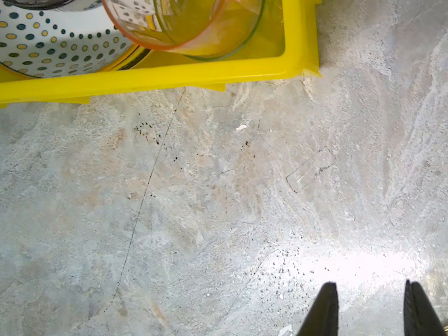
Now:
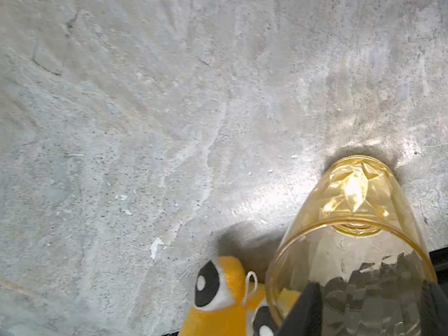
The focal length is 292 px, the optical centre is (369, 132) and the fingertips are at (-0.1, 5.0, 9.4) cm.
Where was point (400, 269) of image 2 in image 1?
out of view
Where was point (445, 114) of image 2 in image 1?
out of view
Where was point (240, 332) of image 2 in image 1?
out of view
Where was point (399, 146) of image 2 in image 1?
out of view
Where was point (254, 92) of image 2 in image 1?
[415, 254]
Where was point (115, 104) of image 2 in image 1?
[319, 223]
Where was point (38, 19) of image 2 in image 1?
[305, 159]
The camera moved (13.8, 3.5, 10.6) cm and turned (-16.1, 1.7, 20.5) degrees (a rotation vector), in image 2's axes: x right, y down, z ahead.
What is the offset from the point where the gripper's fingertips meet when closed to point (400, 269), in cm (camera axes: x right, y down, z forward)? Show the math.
Match in image 1: out of view, so can't triangulate
Depth by eye ≈ 14.2 cm
Right of the camera ≈ 1.5 cm
Down from the camera ≈ 6.2 cm
Offset = (right, down, depth) - fingertips = (1.5, 6.2, 14.2) - (-0.1, 5.0, 9.4) = (1.6, 1.2, 4.8) cm
Between the fingers? no
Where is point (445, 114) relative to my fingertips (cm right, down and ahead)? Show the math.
Match in image 1: out of view, so can't triangulate
Depth by eye ≈ 20.6 cm
Right of the camera = (x - centre x) * depth / focal length = (445 - 369) * 20.6 / 292 = 5.4 cm
Down from the camera = (y - centre y) * depth / focal length = (114 - 132) * 20.6 / 292 = -1.3 cm
Offset = (right, down, depth) - fingertips = (5.4, -1.3, 20.6) - (-0.1, 5.0, 9.4) = (5.5, -6.3, 11.2) cm
Between the fingers? no
